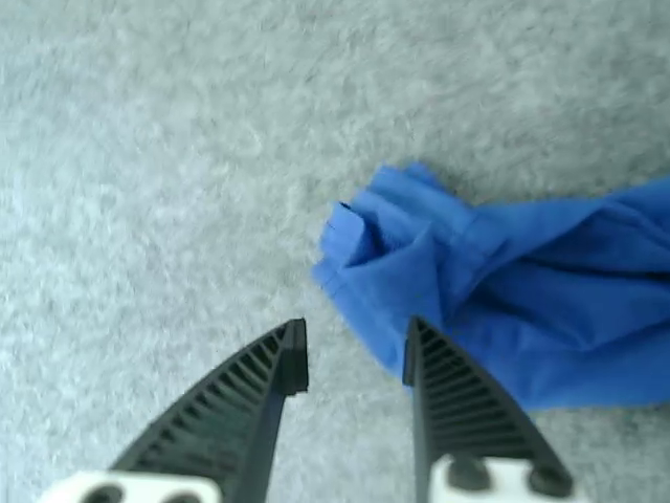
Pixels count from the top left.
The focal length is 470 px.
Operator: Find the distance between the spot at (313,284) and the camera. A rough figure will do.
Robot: Depth: 24 centimetres.
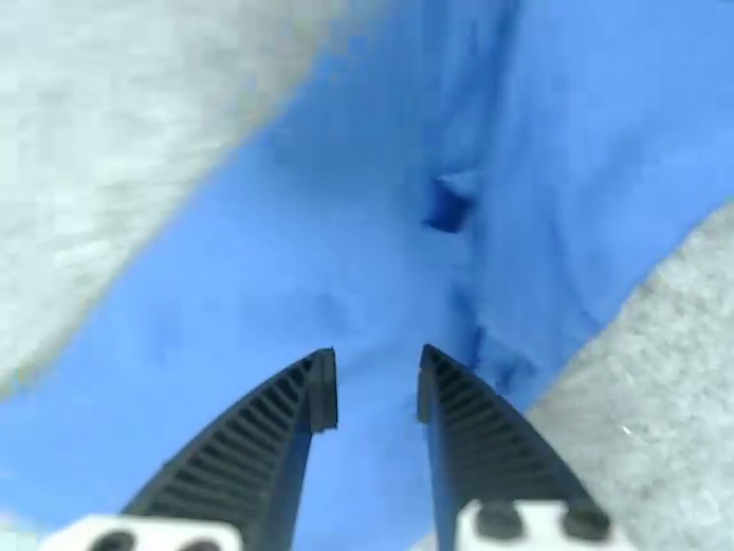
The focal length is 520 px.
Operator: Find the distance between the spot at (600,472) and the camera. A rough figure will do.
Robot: Depth: 19 centimetres.
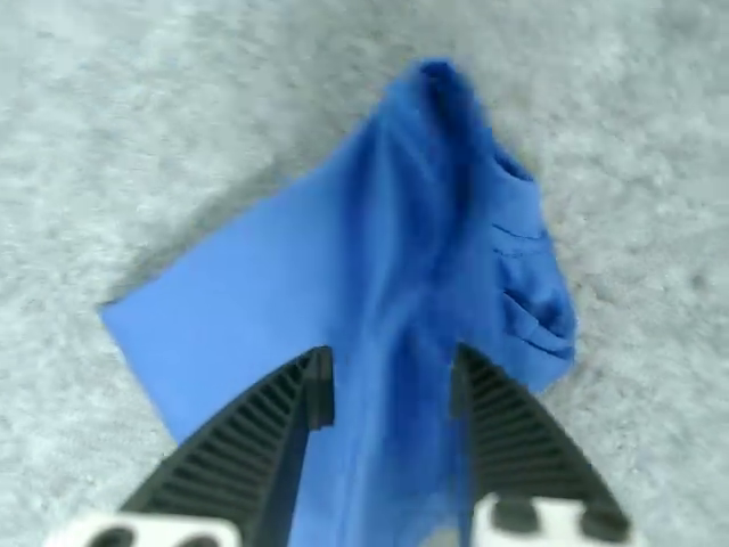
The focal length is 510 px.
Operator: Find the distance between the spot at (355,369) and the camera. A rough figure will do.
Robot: Depth: 20 centimetres.
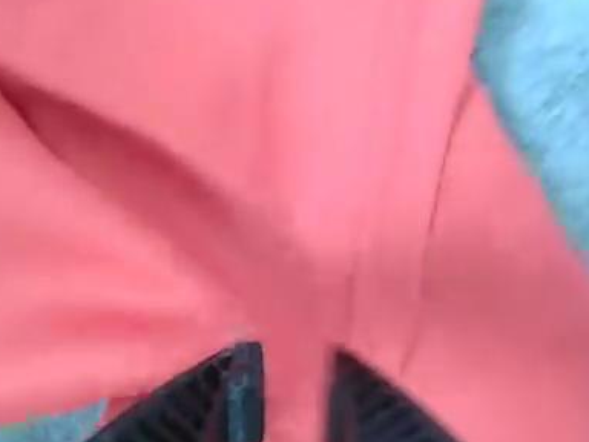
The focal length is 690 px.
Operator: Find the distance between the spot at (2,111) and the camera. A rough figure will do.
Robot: Depth: 15 centimetres.
